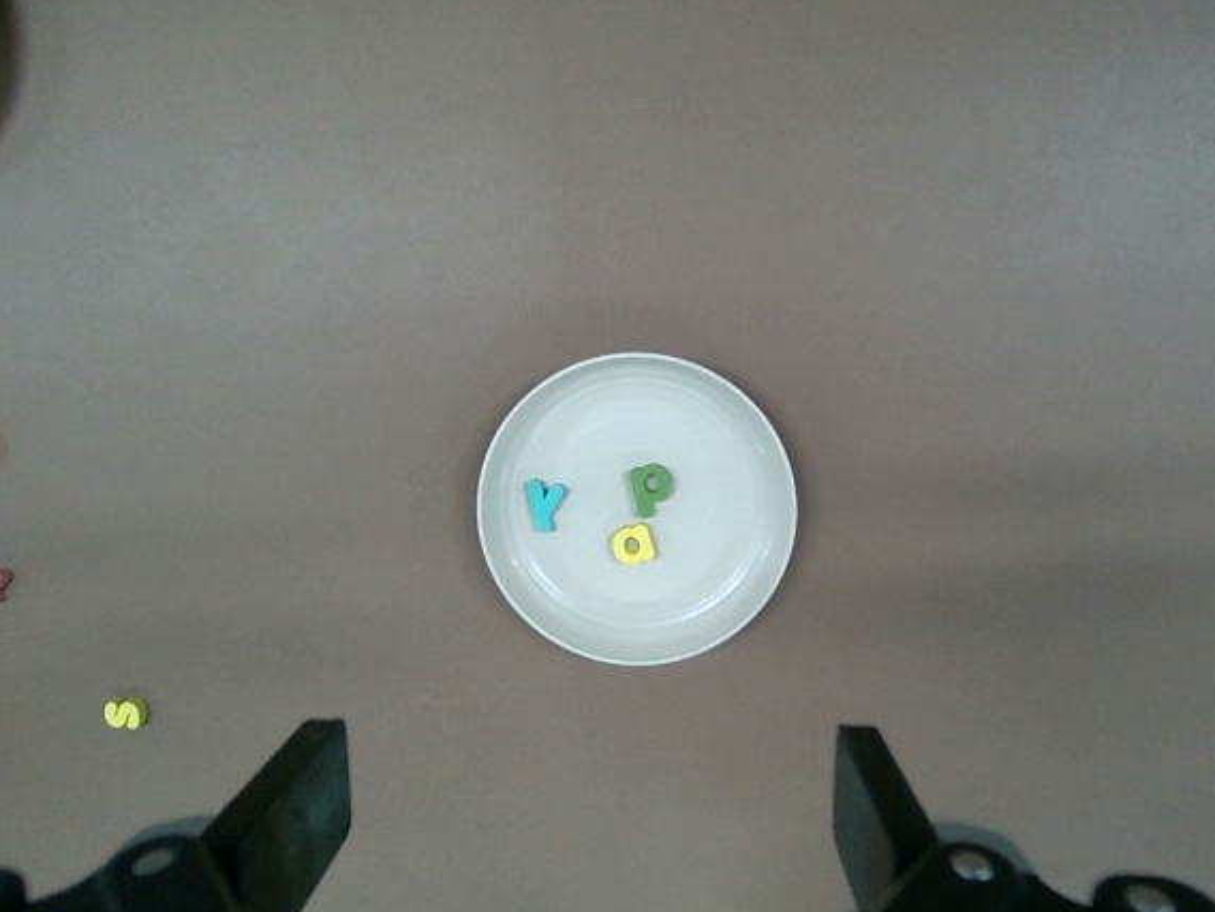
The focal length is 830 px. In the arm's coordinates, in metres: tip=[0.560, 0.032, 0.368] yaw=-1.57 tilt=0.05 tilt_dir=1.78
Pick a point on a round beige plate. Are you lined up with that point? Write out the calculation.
Round beige plate: at (724, 570)
Where the gripper would land: (659, 464)
Error right in the image: about 0.041 m
Error up in the image: about -0.069 m
Image right, in the arm's axes = (cos(yaw), sin(yaw)) = (cos(-1.57), sin(-1.57)) = (0.001, -1.000)
Image up, in the arm's axes = (-sin(yaw), cos(yaw)) = (1.000, 0.001)
Move = error right * image right + error up * image up = 0.041 * (0.001, -1.000) + (-0.069) * (1.000, 0.001) = (-0.069, -0.041) m
New position = tip + move = (0.560, 0.032) + (-0.069, -0.041) = (0.491, -0.009) m
Length of the move = sqrt((-0.069)^2 + (-0.041)^2) = 0.080 m
Lined up (within 0.02 m)? 0.080 >= 0.02, so no
